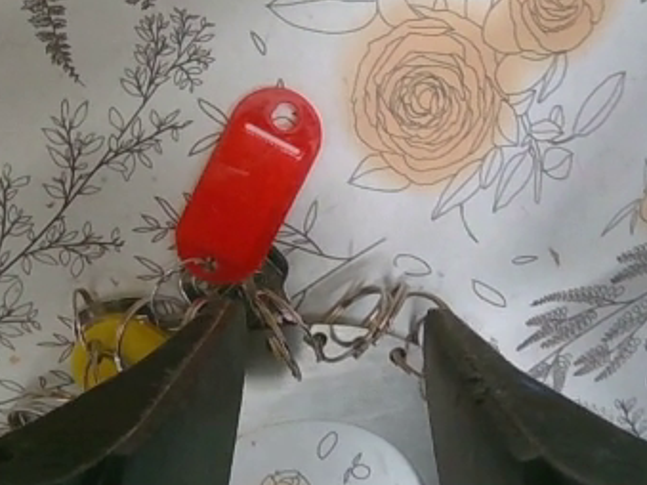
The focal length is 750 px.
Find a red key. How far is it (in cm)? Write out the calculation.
Location: (266, 151)
Edges: (202, 278), (295, 93)
Size in pixels = √((295 - 202)² + (278 - 93)²) = 207 px
Physical size ≈ 4.9 cm
Depth = focal length × physical size / size in pixels = 750 × 4.9 / 207 = 17.8 cm
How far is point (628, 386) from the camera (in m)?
0.23
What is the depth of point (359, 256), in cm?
19.2
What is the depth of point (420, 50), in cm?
18.2
